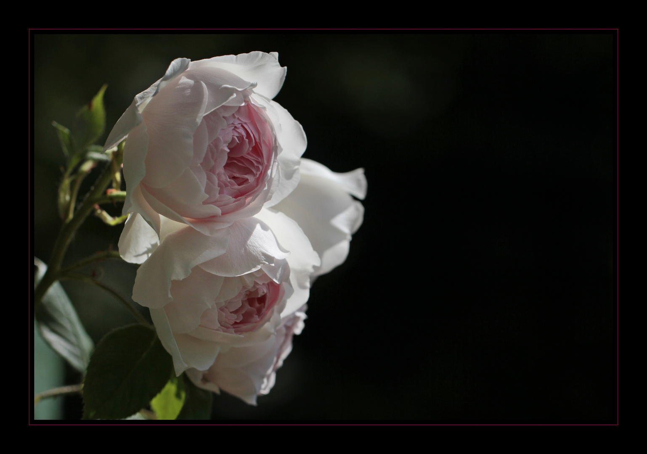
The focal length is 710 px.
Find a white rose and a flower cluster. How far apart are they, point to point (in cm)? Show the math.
White rose: pixel (209, 143), depth ≈ 30.8 cm
Flower cluster: pixel (227, 217), depth ≈ 30.8 cm
Offset across the image ≈ 3.3 cm
Depth offset = 30.8 - 30.8 = 0.0 cm
Total distance = √(offset across the image² + depth offset²) = √(3.3² + 0.0²) = 3.3 cm
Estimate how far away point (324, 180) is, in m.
0.381
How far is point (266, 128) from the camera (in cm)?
32.4
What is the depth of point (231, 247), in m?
0.309
